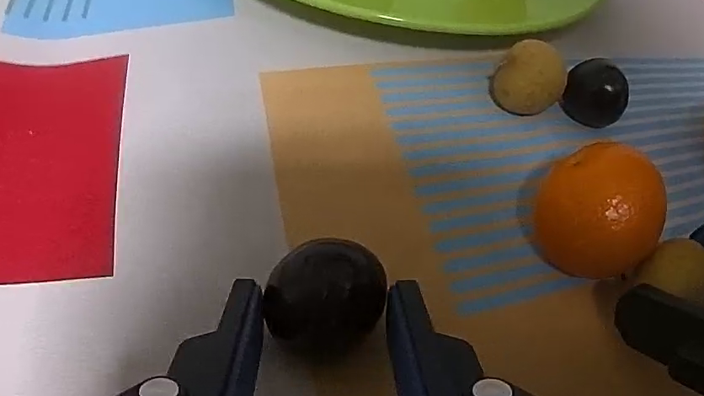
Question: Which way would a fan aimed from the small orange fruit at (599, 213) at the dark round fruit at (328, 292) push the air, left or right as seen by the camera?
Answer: left

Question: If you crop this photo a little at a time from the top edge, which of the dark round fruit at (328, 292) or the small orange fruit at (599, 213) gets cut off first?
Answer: the small orange fruit

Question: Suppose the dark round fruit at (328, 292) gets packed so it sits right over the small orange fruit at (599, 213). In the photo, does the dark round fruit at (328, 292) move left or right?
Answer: right

